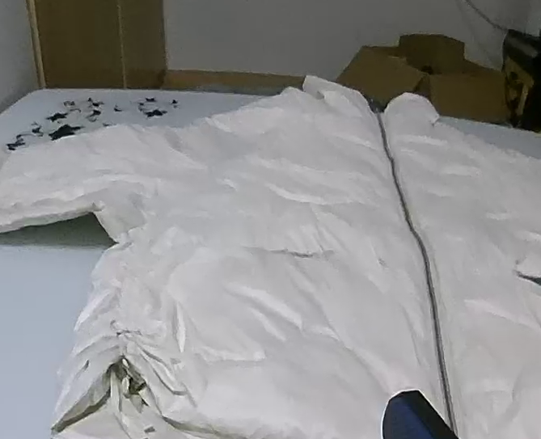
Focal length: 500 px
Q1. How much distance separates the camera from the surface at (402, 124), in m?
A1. 0.773 m.

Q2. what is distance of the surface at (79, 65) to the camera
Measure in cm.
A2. 123.7 cm.

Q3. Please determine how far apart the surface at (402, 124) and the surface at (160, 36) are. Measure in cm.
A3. 156.2 cm.

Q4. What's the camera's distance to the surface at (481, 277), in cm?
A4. 45.2 cm.

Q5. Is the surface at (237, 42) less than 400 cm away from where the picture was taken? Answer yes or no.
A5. Yes.

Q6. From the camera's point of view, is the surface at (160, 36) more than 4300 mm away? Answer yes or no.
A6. No.

